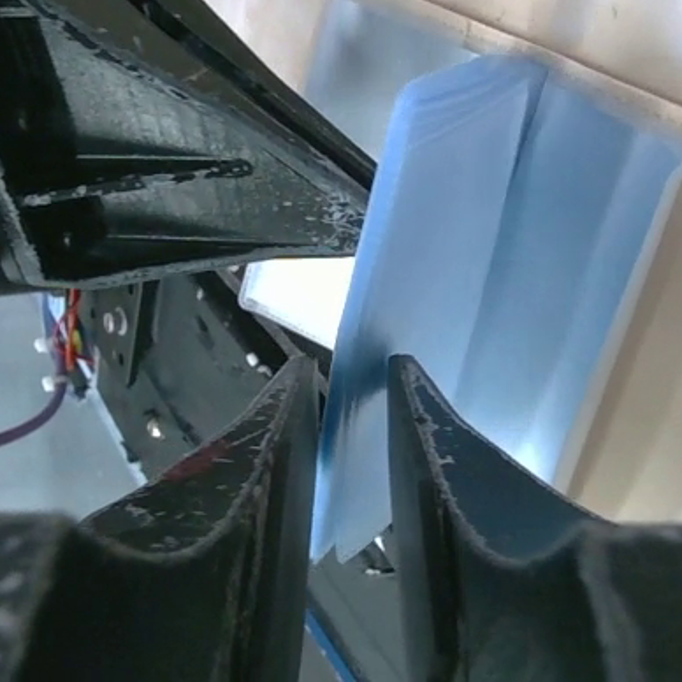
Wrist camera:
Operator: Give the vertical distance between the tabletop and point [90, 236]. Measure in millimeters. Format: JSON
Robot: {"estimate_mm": 79}
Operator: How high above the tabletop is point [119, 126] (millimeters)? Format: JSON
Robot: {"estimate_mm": 77}
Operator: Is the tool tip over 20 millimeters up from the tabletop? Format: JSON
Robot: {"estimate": true}
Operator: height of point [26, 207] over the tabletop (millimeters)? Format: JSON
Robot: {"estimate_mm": 93}
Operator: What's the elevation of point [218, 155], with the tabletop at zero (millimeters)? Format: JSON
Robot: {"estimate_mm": 60}
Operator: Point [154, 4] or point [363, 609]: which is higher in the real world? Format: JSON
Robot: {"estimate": "point [154, 4]"}
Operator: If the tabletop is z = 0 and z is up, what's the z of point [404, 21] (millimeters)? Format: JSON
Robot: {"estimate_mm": 0}
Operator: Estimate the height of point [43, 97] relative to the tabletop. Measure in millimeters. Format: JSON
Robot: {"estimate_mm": 90}
